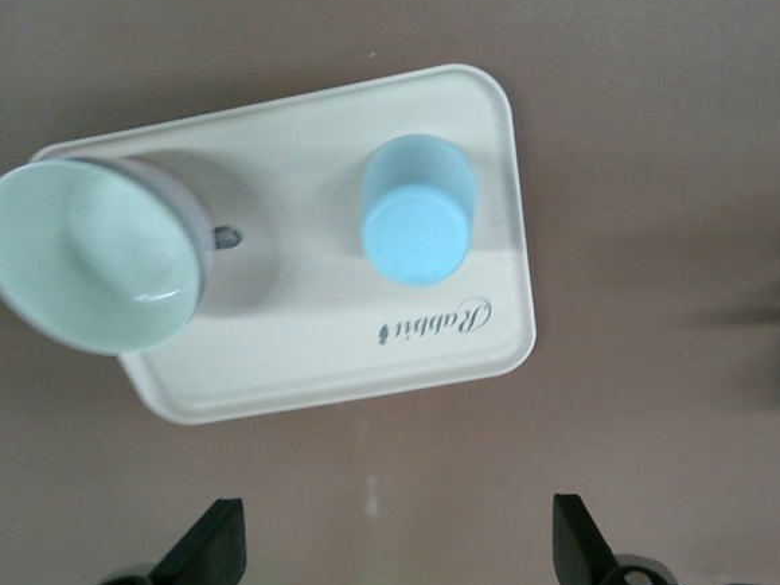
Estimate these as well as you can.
To grasp the larger cup at pixel (101, 257), the jaws have to slide left.
The separation between the fingertips and the light blue cup at pixel (418, 226) measures 14.0 cm.
Looking down the gripper's axis, the fingertips are behind the larger cup at pixel (101, 257) by 18.4 cm.
